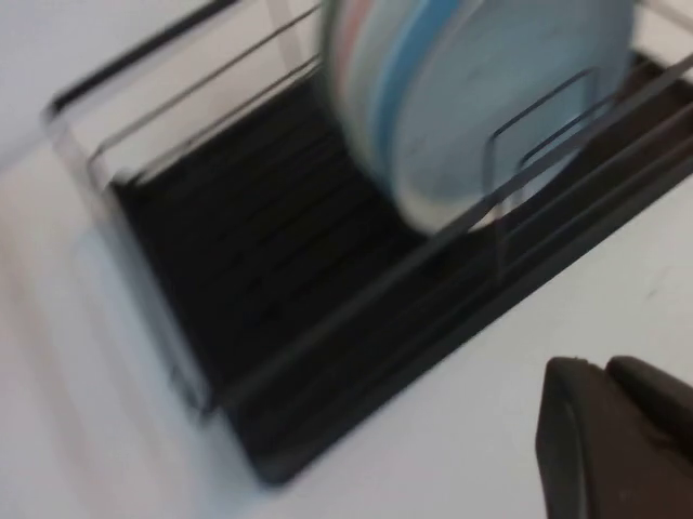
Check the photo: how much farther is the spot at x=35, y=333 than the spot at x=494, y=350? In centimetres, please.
It's 13.5 cm deeper.
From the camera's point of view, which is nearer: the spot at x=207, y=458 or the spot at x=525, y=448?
Closer: the spot at x=525, y=448
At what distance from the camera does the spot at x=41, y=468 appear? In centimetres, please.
Roughly 51.3 cm from the viewpoint.
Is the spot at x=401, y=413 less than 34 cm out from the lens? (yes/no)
No
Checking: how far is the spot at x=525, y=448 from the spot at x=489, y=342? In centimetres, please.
approx 7.4 cm
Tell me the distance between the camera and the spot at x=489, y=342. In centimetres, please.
It's roughly 44.8 cm from the lens.
